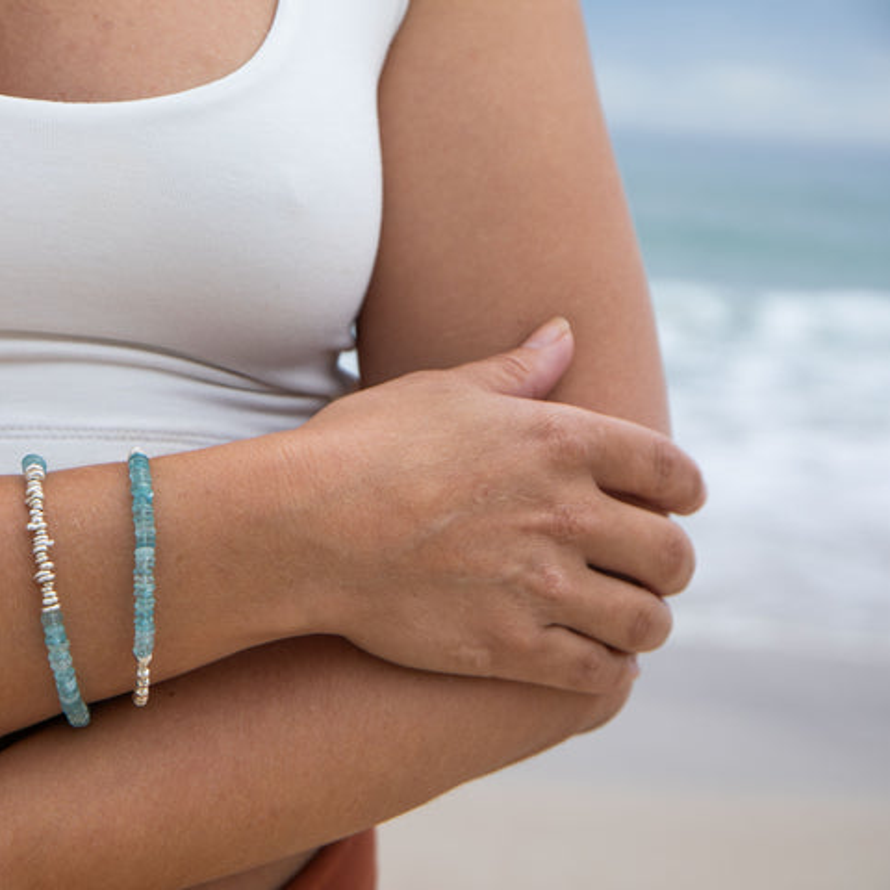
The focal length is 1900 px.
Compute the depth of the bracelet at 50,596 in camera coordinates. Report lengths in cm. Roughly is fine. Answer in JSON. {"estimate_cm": 45}
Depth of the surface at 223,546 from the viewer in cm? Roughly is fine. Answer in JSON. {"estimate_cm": 47}
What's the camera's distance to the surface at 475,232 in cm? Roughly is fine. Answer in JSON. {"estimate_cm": 52}
